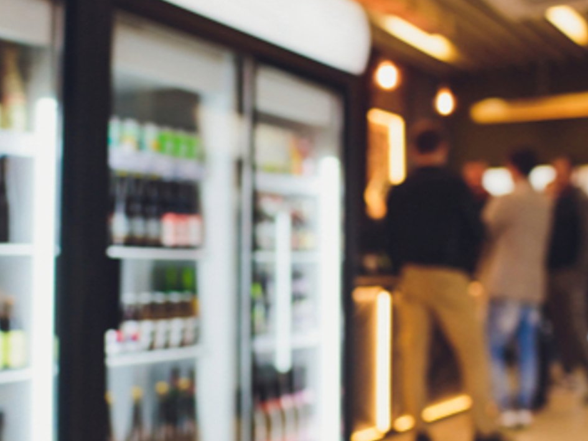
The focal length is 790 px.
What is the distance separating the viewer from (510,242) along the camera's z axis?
4.68m

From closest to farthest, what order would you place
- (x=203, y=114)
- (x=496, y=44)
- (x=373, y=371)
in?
1. (x=203, y=114)
2. (x=373, y=371)
3. (x=496, y=44)

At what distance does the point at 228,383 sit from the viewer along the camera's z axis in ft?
8.86

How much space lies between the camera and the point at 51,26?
2025 millimetres

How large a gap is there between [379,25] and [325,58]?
3529 millimetres

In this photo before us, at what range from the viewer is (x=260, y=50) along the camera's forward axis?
2.62m

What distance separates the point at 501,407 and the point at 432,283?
1269 millimetres

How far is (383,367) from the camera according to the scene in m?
4.33

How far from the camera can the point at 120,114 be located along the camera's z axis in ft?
9.06

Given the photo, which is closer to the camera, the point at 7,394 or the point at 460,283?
the point at 7,394

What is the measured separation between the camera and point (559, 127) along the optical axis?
310 inches

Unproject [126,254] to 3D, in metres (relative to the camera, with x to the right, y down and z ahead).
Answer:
(-0.55, 0.11, 2.59)

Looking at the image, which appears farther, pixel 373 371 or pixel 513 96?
pixel 513 96

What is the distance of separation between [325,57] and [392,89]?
410 centimetres

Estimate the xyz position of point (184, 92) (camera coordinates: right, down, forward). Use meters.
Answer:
(-0.41, -0.47, 2.91)

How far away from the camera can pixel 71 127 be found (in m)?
1.99

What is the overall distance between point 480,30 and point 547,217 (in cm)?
248

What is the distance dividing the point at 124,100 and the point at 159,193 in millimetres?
414

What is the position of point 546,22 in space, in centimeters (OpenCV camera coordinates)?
(205, -161, 648)

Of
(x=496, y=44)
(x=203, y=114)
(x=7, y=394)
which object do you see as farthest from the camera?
(x=496, y=44)

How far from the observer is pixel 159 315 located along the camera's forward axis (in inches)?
117

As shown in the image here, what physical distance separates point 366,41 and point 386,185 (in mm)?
3606

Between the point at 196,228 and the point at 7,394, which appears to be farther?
the point at 196,228
